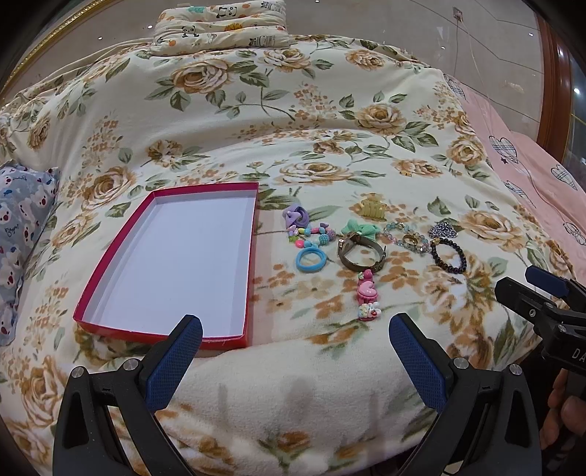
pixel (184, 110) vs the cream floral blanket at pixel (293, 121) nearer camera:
Pixel (184, 110).
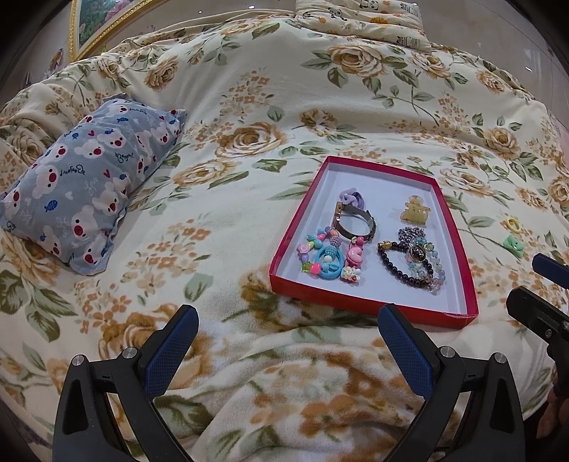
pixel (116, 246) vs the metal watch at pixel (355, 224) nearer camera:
The metal watch at pixel (355, 224).
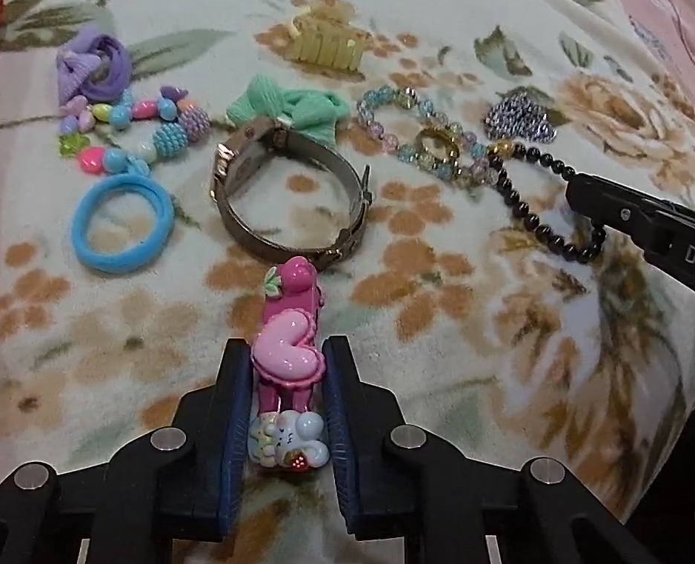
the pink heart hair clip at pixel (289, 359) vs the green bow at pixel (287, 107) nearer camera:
The pink heart hair clip.
